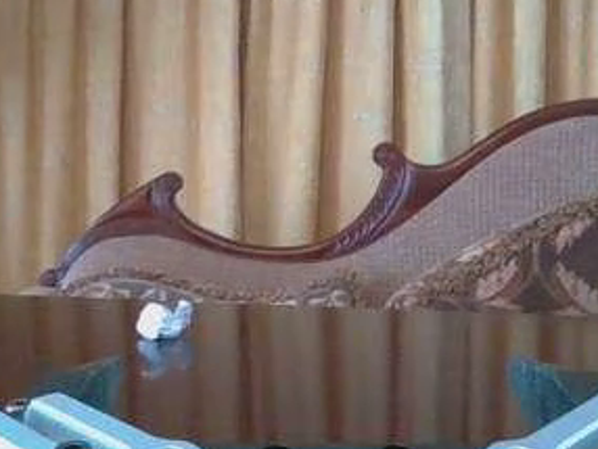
> Can you tell how far the surface at x=335, y=360 is from the camera?
66cm.
> Is the surface at x=30, y=324 nearer to the camera than the surface at x=515, y=186, or the other way round?
The surface at x=30, y=324.
> What's the z-distance of the surface at x=291, y=115 from the camera?
259cm.
> Depth estimate for the surface at x=452, y=126, please.
249cm.
> Please report the distance between the lens and the surface at x=147, y=7.
262cm.
> How far does the camera sit from the surface at x=356, y=49?
254cm.
